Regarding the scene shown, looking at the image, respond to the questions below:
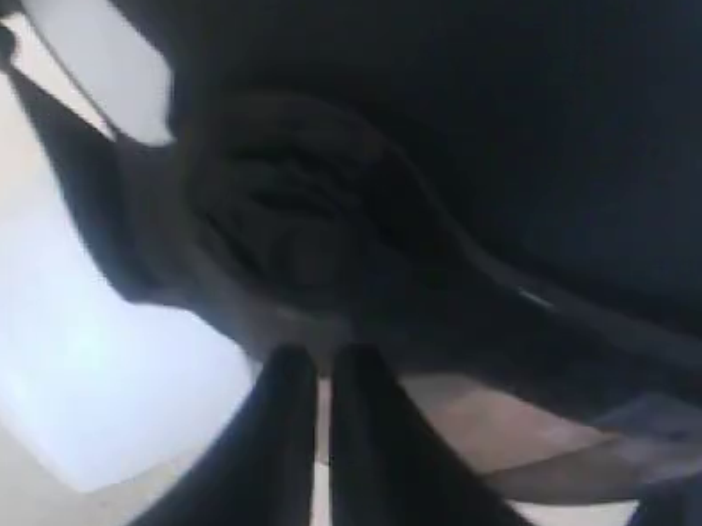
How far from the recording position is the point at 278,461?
0.282 feet

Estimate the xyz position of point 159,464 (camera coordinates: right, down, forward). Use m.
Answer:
(-0.081, 0.084, 0.371)

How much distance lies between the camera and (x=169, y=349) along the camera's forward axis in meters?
0.342

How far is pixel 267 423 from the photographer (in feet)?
0.304

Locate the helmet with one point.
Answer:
(510,43)

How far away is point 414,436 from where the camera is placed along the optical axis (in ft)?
0.299

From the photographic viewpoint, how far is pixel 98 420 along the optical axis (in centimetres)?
35.4

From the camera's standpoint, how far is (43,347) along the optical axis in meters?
0.371

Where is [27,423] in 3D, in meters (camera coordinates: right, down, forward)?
(-0.136, 0.067, 0.370)

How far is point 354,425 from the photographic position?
9.4 centimetres

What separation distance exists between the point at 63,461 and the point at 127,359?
55mm

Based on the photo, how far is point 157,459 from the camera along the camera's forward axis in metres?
0.368
